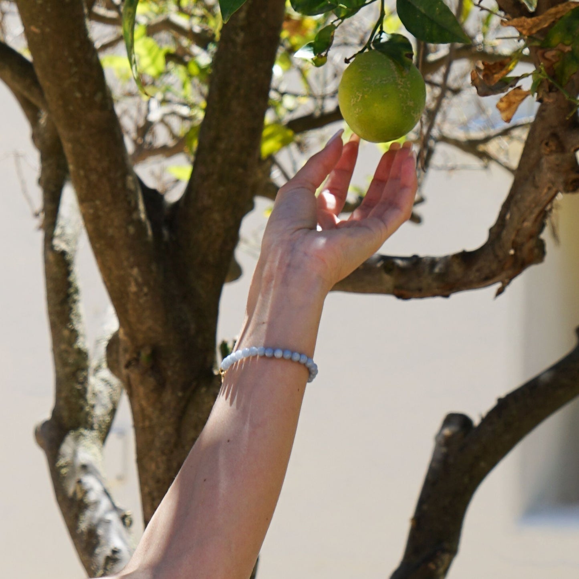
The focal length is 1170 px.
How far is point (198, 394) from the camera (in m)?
1.098
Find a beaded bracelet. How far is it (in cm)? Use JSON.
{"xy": [270, 355], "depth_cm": 76.2}
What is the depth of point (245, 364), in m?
0.769
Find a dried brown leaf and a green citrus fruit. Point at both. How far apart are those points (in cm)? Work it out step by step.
Dried brown leaf: at (492, 77), depth ≈ 82.7 cm
Green citrus fruit: at (380, 97), depth ≈ 83.0 cm
Gap across the image ≈ 8.0 cm
Depth gap = 83.0 − 82.7 = 0.3 cm
Distance = √(gap across the image² + depth gap²) = √(8.0² + 0.3²) = 8.0 cm
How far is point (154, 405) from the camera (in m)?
1.101
